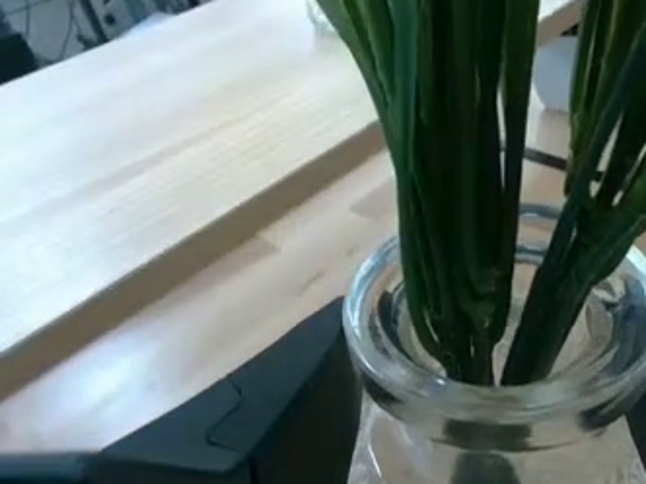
Next: depth of point x=67, y=187 minus depth of point x=543, y=461. Report lengths in inches.
About 5.9 in.
distance from camera to point x=43, y=18 (inches)?
About 135.9 in.
Please report the distance between the lens and point x=154, y=428. Report lengths in inches.
About 2.7 in.
Depth estimate for point x=394, y=100, please. Report lengths in inches.
About 2.8 in.
how far past point x=582, y=407 is point x=368, y=201, depth-wise
Report lengths in inches.
About 14.0 in.
